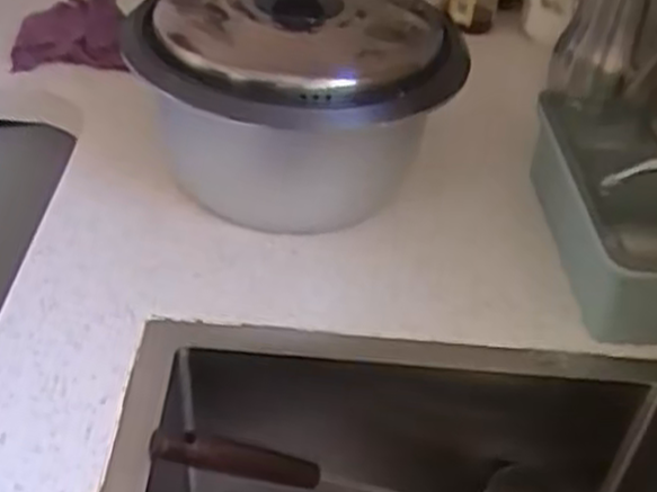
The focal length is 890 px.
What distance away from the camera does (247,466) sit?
561mm

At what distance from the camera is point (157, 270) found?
0.678m

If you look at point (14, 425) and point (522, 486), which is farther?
point (522, 486)

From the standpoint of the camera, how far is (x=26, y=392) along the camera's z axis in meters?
0.569

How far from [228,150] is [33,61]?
34.9 centimetres

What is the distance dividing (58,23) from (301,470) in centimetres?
55.1

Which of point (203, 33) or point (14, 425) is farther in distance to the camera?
point (203, 33)

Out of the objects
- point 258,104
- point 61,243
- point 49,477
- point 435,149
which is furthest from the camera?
point 435,149

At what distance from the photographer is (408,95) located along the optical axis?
0.626m

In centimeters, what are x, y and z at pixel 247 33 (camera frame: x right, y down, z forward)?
(-6.4, -16.8, 70.7)

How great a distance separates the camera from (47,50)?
878 mm

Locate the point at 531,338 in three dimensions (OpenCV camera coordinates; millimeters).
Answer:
(148, 68, 656)

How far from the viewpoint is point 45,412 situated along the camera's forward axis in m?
0.558

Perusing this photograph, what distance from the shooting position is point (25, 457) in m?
0.532

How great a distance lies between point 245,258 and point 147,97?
230 mm

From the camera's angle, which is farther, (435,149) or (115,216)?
(435,149)

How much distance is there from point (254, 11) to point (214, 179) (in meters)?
0.134

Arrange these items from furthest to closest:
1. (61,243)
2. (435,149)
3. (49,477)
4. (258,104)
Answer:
(435,149)
(61,243)
(258,104)
(49,477)

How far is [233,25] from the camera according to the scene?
708mm

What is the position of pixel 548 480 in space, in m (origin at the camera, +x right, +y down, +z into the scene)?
(0.163, 0.174, 0.664)

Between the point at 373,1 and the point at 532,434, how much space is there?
0.386 m

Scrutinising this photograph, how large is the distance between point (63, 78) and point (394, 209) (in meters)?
0.375

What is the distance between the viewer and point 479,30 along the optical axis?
41.70 inches
